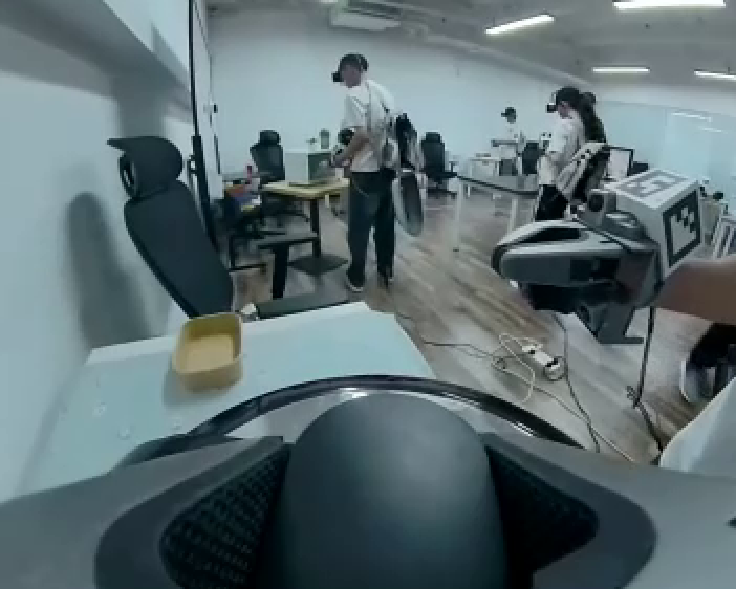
Measured from the camera, the farther of the spot at [298, 118] and the spot at [219, 403] is the spot at [298, 118].
The camera sees the spot at [586, 281] at a depth of 9.1 in.
The spot at [110, 254] has a depth from the camera of 33.0 in.
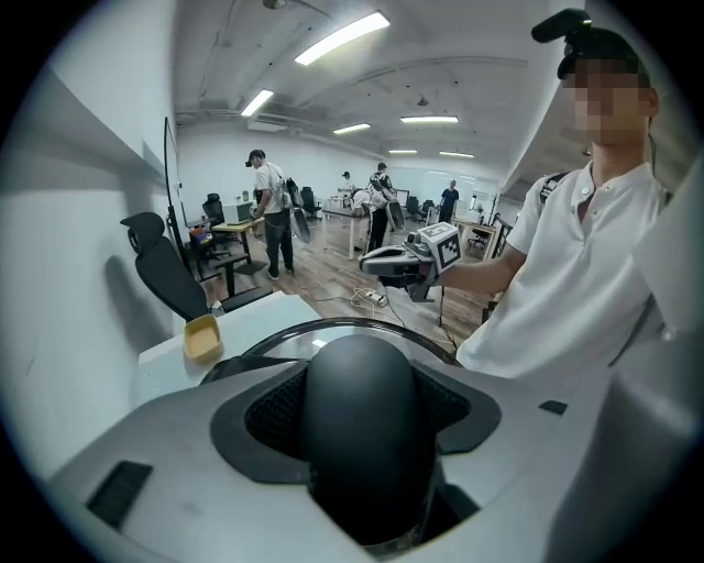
Measured from the camera, the farther of the spot at [310, 318] and the spot at [366, 161] is the spot at [366, 161].
The camera sees the spot at [411, 148] at a depth of 195.7 in.
The spot at [388, 252] has a depth from the camera of 13.1 in.
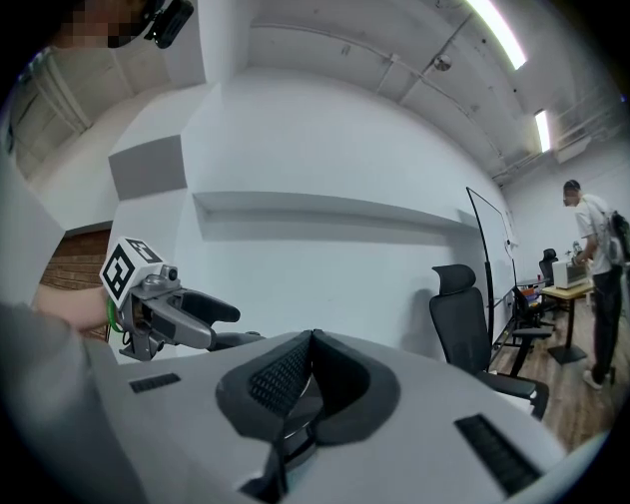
Measured from the camera, the farther of the spot at [279, 243] and the spot at [268, 347] is the spot at [279, 243].
The camera sees the spot at [189, 291] at a depth of 7.5 in.
The spot at [184, 277] has a depth from the camera of 16.9 in.
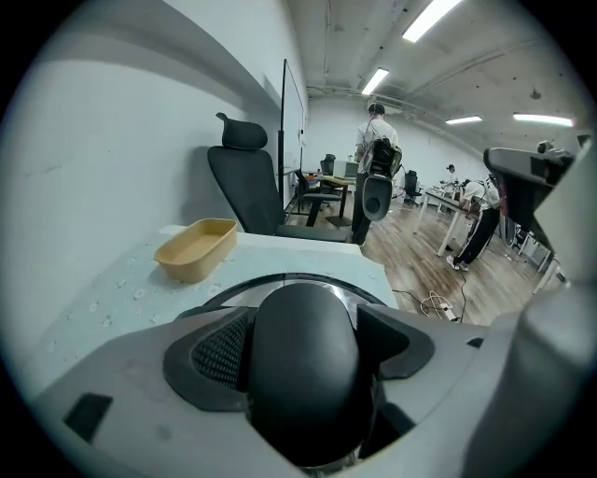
Measured from the camera, the farther of the spot at [187, 243] and the spot at [294, 358] is the spot at [187, 243].
The camera sees the spot at [404, 136] at a depth of 129.3 in.
The spot at [425, 220] has a depth from the camera of 106.1 in.
